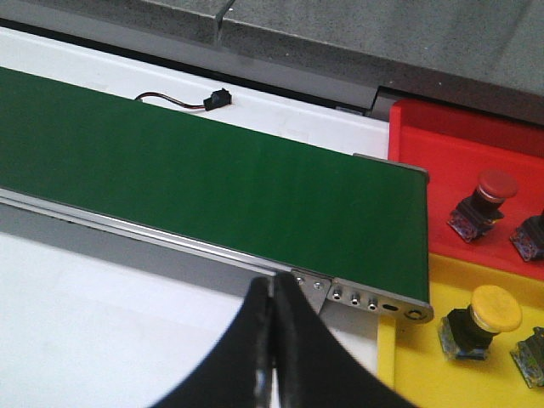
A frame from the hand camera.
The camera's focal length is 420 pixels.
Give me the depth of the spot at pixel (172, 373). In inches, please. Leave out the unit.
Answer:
13.2
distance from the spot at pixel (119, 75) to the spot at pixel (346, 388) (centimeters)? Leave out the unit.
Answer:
60.2
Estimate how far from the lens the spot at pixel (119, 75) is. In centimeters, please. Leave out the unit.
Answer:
58.9
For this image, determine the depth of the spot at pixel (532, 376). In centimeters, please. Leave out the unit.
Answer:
35.2
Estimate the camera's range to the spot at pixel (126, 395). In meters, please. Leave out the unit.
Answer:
0.320
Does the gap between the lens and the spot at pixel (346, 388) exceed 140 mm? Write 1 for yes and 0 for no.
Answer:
0
